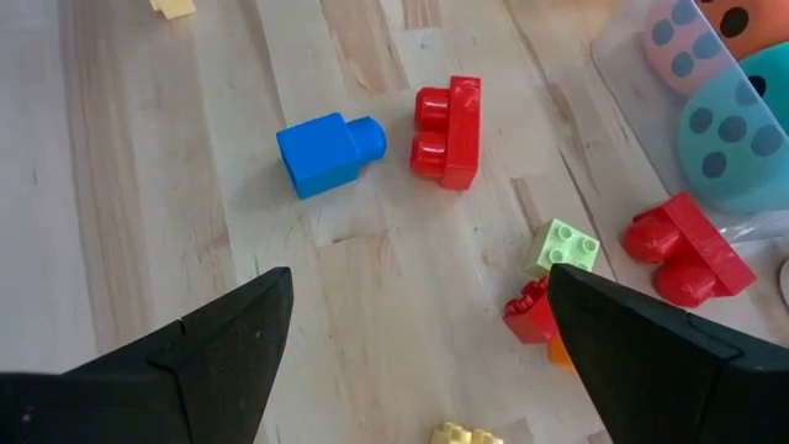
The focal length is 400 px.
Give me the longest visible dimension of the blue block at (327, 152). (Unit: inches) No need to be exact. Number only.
2

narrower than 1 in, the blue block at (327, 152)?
Nope.

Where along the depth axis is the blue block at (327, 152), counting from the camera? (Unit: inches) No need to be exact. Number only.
9

